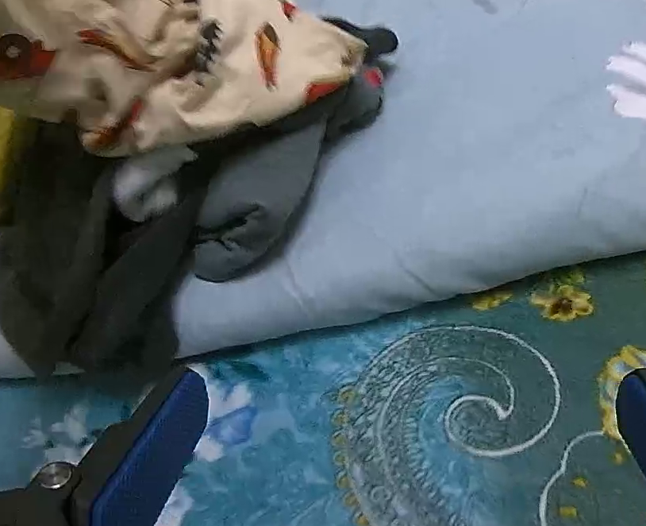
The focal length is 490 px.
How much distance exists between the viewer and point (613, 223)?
0.284 m

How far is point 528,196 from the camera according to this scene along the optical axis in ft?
1.000

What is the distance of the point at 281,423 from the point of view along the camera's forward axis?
1.024ft

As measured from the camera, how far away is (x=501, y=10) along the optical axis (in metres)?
0.466

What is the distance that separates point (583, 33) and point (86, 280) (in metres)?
0.483

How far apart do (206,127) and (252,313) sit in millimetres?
127

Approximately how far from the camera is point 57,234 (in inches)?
12.66

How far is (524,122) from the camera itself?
1.127 ft

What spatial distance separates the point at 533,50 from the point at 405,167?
18.8 cm

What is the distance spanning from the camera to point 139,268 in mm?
319

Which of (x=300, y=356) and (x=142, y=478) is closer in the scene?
(x=142, y=478)

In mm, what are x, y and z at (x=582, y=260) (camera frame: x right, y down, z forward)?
(175, 0, 299)

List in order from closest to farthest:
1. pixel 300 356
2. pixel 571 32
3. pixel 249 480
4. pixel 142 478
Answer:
1. pixel 142 478
2. pixel 249 480
3. pixel 300 356
4. pixel 571 32

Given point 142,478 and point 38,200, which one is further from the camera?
point 38,200

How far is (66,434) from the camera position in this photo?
0.353m

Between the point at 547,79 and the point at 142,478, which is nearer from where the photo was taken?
the point at 142,478

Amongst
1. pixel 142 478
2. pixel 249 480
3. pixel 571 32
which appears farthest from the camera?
pixel 571 32

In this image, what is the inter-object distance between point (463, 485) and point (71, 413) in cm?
31.3

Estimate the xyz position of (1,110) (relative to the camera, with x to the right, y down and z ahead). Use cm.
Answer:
(-27.4, -11.7, 32.7)

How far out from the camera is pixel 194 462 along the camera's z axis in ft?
1.024

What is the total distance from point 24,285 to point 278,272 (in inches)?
8.02

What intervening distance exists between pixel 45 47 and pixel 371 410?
0.302 metres

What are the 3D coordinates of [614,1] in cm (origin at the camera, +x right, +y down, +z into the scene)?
(31.1, -28.7, 40.9)
